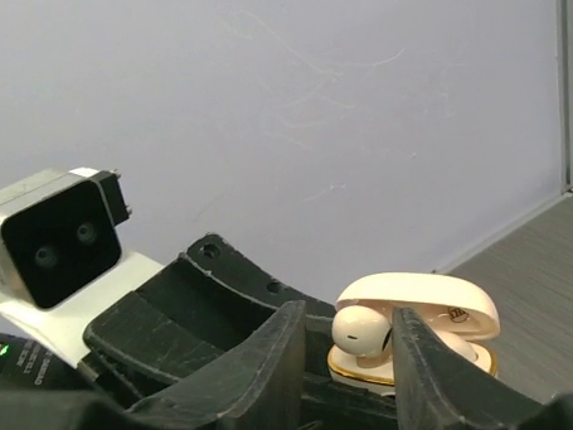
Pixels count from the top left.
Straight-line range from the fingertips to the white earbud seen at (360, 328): 6 millimetres.
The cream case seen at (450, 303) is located 31 millimetres from the end effector's fingertips.
